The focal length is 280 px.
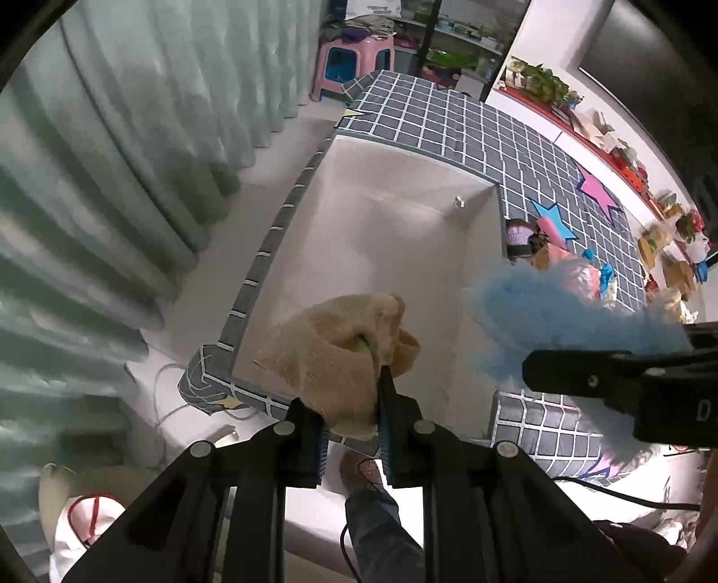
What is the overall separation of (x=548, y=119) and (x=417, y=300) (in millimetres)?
1854

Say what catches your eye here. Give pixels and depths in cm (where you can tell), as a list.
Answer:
- curtain [112, 189]
- white bin [382, 251]: 32.8 cm
- tan cloth [332, 354]: 10.1 cm

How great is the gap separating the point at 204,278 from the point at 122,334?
0.358m

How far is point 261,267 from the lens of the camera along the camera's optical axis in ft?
1.004

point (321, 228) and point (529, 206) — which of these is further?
point (529, 206)

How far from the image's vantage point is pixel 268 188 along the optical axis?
1.004 meters

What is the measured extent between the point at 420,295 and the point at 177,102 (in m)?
0.767

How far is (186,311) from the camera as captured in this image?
0.827 metres

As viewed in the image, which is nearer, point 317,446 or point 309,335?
point 317,446

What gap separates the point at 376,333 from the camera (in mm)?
114

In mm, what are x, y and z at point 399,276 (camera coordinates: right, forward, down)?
(55, 320, -34)

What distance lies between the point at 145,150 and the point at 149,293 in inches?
18.26

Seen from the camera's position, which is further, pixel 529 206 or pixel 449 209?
pixel 529 206

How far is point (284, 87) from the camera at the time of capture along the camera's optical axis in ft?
3.084

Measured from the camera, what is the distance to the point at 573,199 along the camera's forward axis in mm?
432

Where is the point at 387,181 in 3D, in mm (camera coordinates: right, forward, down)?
(44, 325, -159)

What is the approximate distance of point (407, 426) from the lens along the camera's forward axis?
0.266 ft

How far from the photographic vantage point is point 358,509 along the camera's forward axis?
51.7 cm
